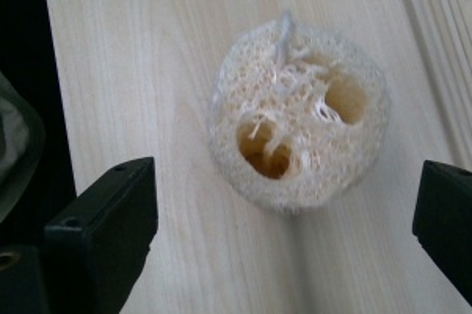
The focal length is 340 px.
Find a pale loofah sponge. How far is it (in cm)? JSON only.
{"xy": [300, 110], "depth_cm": 11.0}
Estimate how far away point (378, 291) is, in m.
0.177
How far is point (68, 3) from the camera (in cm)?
21.1
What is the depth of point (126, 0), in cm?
20.8
